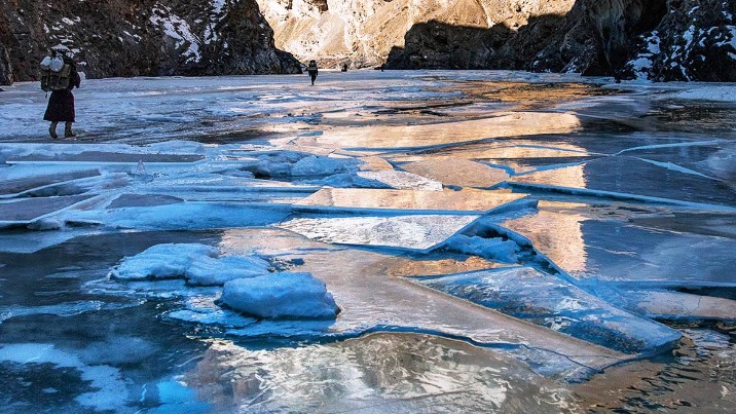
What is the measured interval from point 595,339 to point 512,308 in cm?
51

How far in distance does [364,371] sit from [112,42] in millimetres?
44775

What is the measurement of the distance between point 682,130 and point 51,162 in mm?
8779

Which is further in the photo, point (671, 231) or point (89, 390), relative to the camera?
point (671, 231)

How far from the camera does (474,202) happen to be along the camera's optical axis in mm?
6193

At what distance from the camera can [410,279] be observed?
13.9ft

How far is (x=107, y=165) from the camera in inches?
311

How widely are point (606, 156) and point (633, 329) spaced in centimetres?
601

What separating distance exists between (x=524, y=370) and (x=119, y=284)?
218 centimetres

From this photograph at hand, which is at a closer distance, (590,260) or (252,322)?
(252,322)

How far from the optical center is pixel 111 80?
40325 mm

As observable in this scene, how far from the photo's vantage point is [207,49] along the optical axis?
51.4m

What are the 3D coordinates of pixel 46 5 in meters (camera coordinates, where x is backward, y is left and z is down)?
(-40.94, 15.74, -9.90)

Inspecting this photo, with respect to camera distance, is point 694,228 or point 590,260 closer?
point 590,260

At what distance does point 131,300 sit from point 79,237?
1.65 meters

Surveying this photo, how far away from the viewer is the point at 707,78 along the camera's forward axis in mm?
29558

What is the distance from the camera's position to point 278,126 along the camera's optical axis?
1368 cm

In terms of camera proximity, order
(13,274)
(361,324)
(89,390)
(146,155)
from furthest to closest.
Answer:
(146,155) > (13,274) > (361,324) > (89,390)

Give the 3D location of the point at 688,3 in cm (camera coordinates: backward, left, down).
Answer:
(-3227, -1278, -811)

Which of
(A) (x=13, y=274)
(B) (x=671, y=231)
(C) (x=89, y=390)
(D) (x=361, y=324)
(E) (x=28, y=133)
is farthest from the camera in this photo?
(E) (x=28, y=133)

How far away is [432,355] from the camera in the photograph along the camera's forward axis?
3145mm

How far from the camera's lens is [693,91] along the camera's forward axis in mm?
23698

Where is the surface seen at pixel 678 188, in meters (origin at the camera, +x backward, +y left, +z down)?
(-6.93, -2.64, -0.16)
